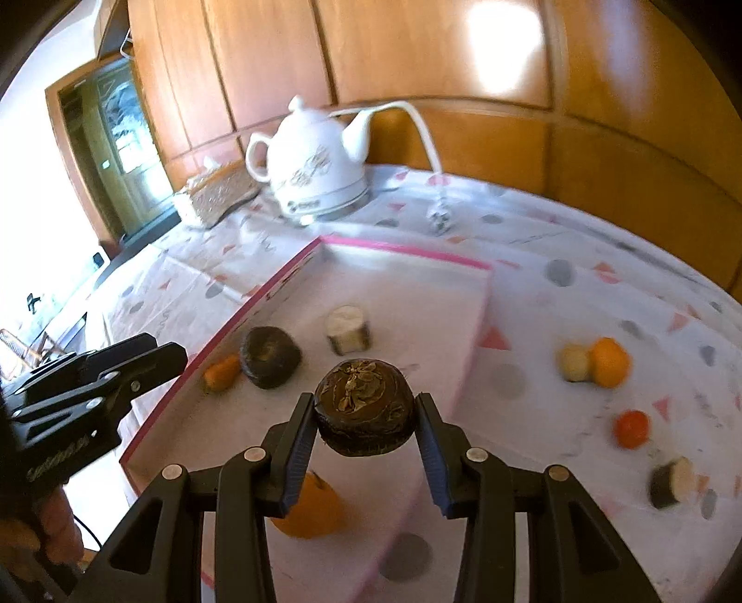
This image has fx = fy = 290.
> After turning the image a quarter turn clockwise, would the pale ball sit below or above the orange at column 309, row 510?
below
> If the picture loses rows of pixels from its top, does the orange at column 309, row 510 outlast the pale ball?
yes
> If someone behind the camera can't find the dark brown round fruit at column 364, row 411, should I say check to the left or right of the pale ball?
left
> If the orange at column 309, row 510 and the pale ball swapped places, would the orange at column 309, row 510 end up closer to the camera than it is now?
no
